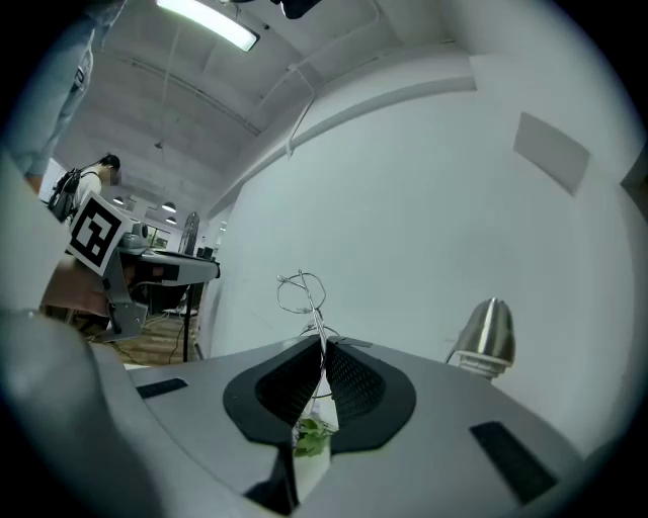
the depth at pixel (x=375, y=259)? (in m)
The camera sees pixel (x=375, y=259) at a depth of 0.426 m.

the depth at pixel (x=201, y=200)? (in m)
The camera sees pixel (x=201, y=200) at a depth of 3.365 m.

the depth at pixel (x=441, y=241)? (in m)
The camera sees pixel (x=441, y=241) at a depth of 0.327 m.

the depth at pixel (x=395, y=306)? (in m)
The camera sees pixel (x=395, y=306) at a depth of 0.357 m.

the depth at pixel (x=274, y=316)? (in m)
The camera sees pixel (x=274, y=316) at a depth of 0.618 m.

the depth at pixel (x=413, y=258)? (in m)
The camera sees pixel (x=413, y=258) at a depth of 0.361 m.

